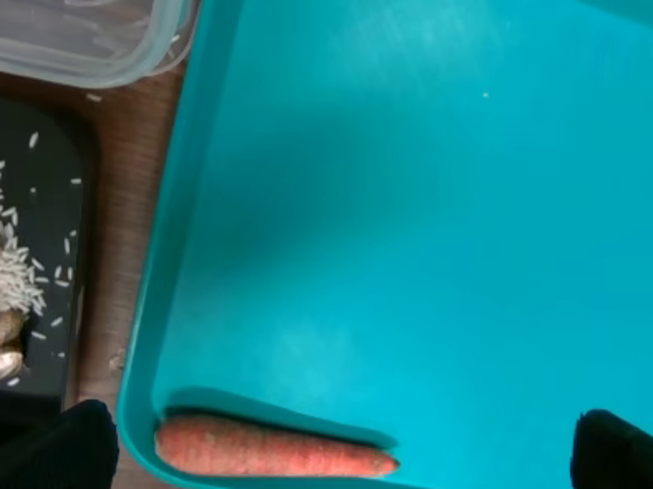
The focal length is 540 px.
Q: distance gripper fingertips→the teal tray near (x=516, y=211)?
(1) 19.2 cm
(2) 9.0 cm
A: 1
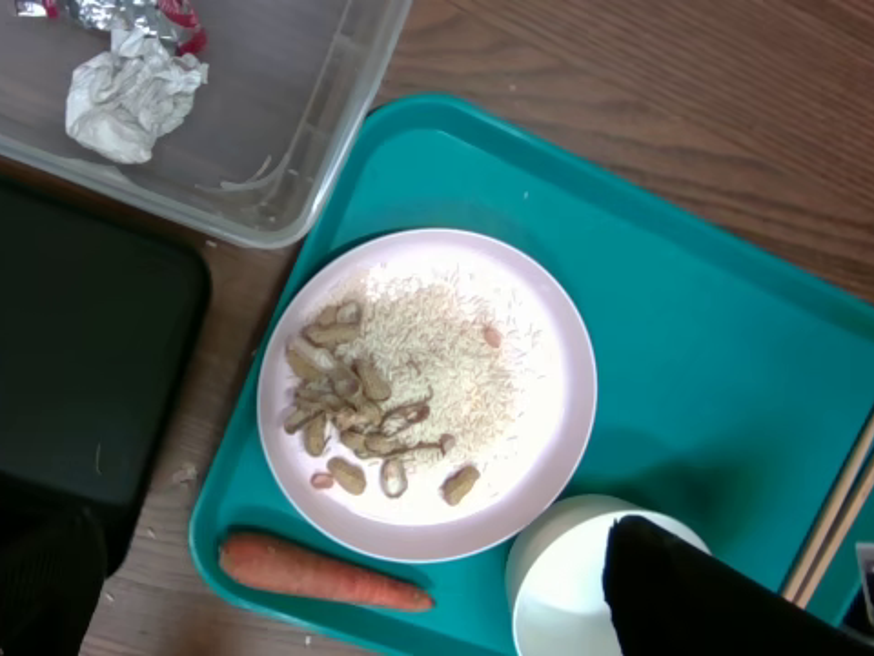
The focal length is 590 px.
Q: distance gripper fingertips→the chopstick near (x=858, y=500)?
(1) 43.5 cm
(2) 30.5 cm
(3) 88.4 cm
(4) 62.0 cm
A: 1
